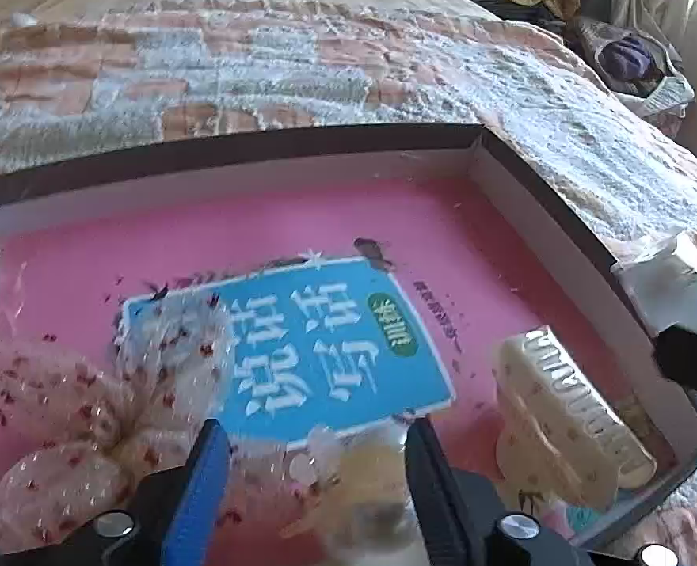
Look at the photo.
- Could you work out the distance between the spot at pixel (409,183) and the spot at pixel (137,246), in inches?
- 6 inches
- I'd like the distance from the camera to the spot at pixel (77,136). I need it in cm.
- 27 centimeters
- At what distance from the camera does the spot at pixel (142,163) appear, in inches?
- 9 inches
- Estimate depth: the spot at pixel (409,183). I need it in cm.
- 28 centimeters
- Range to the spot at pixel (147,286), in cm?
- 20 centimeters
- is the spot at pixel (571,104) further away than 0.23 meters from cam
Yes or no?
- yes
